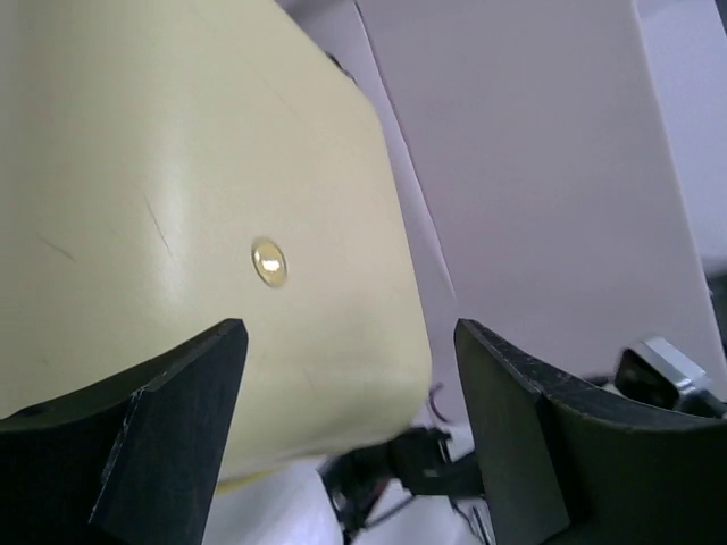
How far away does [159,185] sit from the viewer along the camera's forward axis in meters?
0.20

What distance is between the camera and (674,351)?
0.859ft

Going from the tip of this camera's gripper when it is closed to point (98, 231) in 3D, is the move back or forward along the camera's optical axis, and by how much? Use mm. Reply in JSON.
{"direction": "forward", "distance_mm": 28}

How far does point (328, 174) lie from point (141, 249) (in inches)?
7.42

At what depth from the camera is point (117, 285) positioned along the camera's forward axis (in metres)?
0.18

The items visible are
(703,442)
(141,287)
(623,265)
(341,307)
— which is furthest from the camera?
(623,265)

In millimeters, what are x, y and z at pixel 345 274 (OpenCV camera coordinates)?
(-15, -3, 327)

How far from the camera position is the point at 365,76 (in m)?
0.87

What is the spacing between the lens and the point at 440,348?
3.073ft

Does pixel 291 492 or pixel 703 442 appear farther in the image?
pixel 291 492

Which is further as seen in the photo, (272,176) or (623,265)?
(623,265)

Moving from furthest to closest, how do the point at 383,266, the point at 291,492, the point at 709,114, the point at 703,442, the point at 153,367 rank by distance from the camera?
the point at 709,114 > the point at 291,492 > the point at 383,266 > the point at 153,367 > the point at 703,442

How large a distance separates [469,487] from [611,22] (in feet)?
2.34

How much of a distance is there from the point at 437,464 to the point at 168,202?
50.0cm

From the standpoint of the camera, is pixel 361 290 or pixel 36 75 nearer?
pixel 36 75

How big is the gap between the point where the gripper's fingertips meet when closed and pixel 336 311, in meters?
0.15

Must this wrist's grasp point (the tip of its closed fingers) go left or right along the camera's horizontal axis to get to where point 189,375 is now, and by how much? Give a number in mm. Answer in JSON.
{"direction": "left", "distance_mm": 36}

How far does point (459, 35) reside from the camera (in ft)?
2.57

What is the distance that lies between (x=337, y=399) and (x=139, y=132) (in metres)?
0.19

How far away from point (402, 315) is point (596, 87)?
1.875ft

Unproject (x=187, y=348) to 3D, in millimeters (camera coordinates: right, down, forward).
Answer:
(-46, 18, 114)

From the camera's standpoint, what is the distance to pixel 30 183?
0.17 m

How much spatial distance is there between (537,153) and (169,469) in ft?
2.63

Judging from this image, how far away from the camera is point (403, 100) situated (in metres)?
0.85

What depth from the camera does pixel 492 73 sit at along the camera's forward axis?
77.6 cm

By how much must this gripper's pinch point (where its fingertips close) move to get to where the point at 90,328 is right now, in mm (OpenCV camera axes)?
(-99, 3, 18)

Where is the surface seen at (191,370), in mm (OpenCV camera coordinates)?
(-42, 22, 105)
